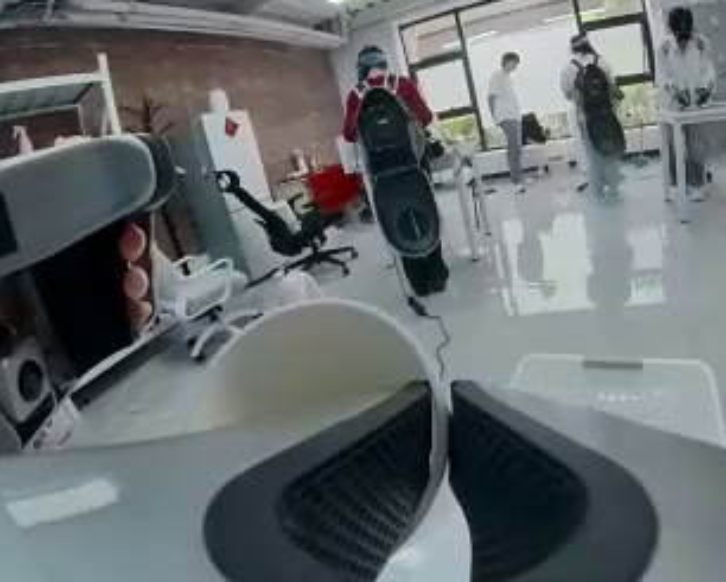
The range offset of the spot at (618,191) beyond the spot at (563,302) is 1.11 m.
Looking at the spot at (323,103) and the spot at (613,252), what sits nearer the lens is the spot at (613,252).
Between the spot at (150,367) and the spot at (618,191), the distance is 4.12 m.
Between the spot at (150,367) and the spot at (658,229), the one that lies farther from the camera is the spot at (150,367).
